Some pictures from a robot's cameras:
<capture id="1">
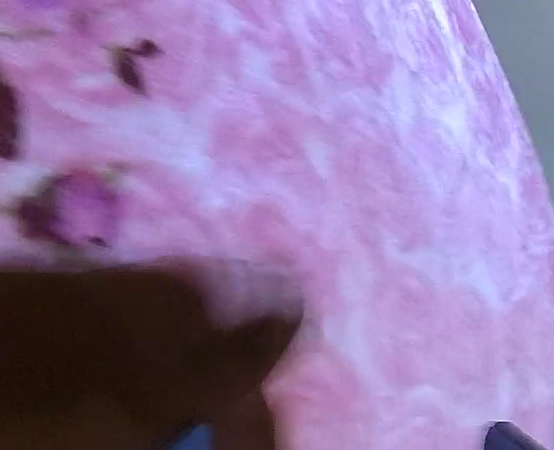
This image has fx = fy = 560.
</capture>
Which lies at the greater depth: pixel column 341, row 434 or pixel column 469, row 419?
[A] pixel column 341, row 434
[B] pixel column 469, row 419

B

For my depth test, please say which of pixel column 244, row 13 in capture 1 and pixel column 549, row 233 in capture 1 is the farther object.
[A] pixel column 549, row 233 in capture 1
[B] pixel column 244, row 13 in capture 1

A

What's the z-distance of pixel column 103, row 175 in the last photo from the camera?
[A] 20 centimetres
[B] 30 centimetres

A

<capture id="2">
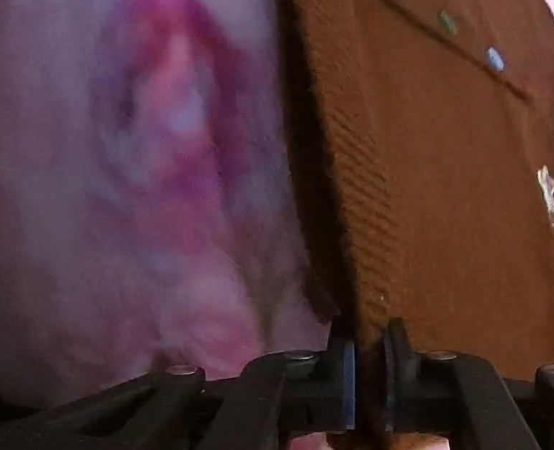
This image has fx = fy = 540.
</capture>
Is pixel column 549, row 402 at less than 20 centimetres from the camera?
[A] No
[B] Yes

B

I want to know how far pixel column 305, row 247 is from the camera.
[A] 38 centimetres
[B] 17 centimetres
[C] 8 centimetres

B

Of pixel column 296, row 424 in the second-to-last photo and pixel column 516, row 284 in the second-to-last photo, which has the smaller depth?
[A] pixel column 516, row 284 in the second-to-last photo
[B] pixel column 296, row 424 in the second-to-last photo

B

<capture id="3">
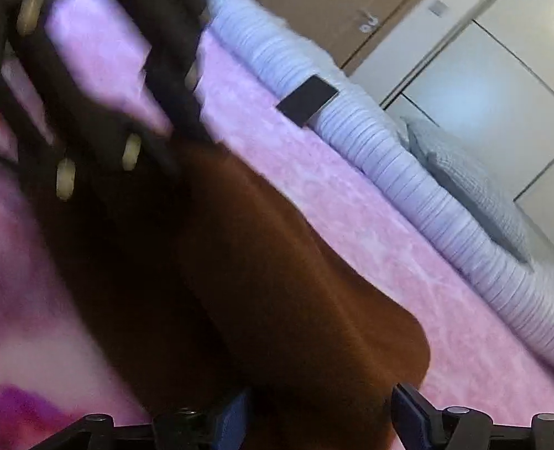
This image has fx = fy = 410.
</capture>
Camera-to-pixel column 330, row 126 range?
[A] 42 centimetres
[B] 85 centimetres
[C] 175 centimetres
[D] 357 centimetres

B

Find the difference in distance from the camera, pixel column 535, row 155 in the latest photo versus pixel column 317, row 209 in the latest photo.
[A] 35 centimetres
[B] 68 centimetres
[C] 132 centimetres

C

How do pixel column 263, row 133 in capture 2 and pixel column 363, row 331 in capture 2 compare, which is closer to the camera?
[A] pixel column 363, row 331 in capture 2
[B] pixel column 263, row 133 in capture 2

A

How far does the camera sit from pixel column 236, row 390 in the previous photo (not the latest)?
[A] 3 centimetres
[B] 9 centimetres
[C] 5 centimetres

B

